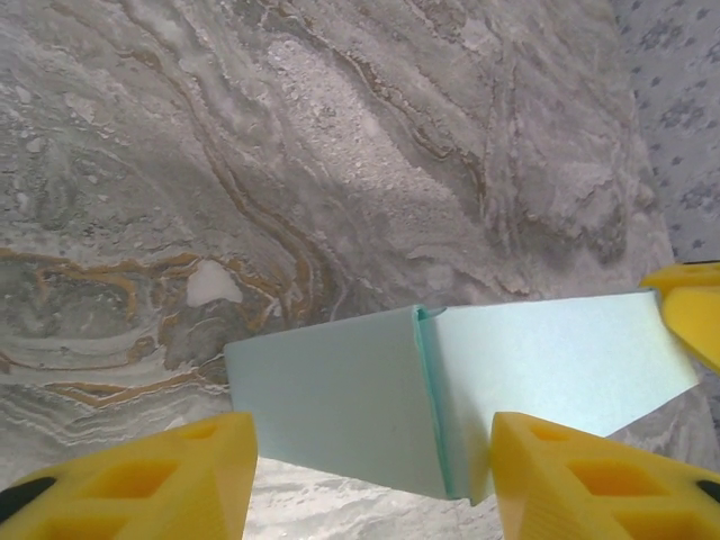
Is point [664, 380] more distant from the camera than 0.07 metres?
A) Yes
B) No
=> A
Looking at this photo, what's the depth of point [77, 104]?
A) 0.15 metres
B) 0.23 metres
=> A
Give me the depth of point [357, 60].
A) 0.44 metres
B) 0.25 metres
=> B
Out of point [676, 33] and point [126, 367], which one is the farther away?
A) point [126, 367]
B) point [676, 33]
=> B
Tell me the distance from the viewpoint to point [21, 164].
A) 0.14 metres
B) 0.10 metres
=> A
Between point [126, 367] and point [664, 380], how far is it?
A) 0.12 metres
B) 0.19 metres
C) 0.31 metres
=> B
